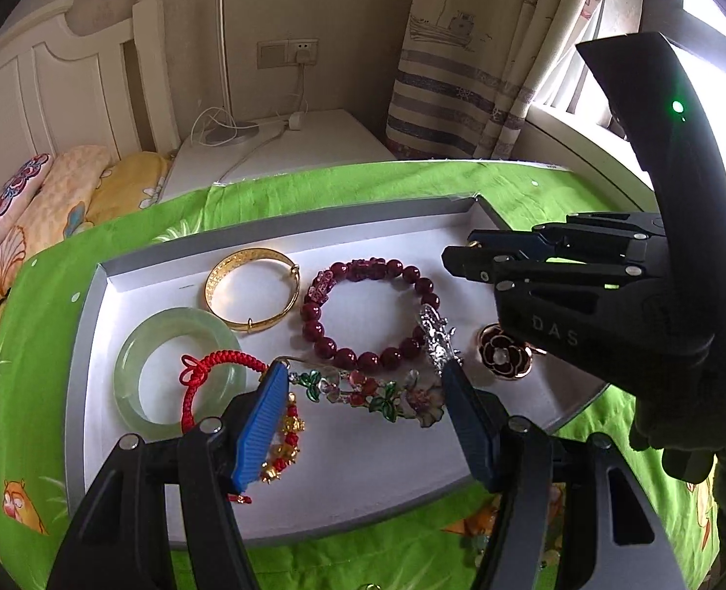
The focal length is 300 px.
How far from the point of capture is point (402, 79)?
0.577 m

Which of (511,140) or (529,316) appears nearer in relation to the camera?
(529,316)

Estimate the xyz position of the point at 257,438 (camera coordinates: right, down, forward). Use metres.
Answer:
(-0.032, 0.044, 0.080)

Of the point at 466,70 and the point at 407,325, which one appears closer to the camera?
the point at 407,325

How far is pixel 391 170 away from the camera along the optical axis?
28.6cm

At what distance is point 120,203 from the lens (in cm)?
48.9

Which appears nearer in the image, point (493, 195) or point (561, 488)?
point (561, 488)

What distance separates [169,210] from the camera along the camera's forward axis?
0.227 m

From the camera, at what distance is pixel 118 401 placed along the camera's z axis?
0.346 feet

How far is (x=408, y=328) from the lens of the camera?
0.171m

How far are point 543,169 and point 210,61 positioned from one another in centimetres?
85.3

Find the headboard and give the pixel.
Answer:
(64, 88)

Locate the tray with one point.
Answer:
(91, 332)

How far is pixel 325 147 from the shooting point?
62.6cm

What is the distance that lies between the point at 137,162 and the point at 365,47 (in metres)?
0.734

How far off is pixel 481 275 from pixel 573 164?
1.446 ft

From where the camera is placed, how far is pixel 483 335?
0.158m

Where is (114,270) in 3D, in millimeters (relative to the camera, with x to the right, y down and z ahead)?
(-171, -16, 154)

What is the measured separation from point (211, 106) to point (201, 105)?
0.030 metres
